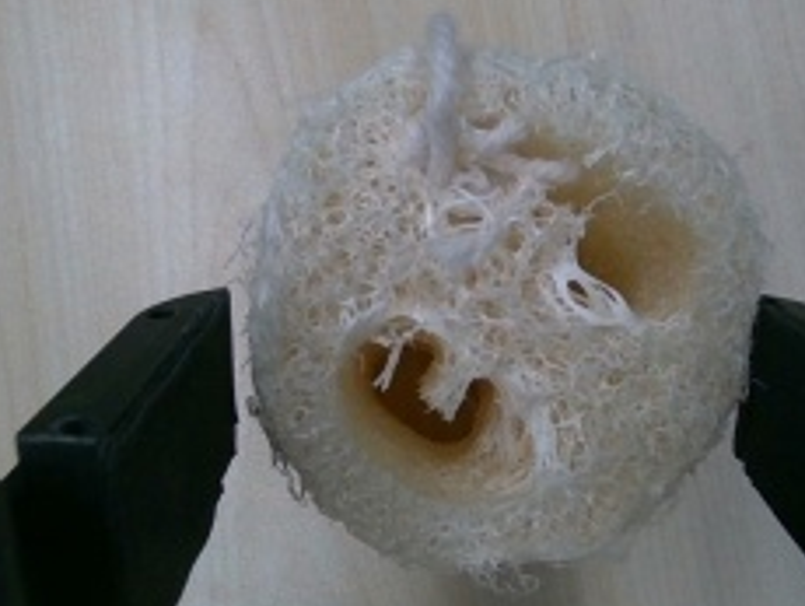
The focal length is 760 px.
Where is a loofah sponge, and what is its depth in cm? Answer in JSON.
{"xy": [509, 278], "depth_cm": 8.1}
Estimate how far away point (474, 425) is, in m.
0.085
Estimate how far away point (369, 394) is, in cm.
8.4
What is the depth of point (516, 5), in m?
0.170
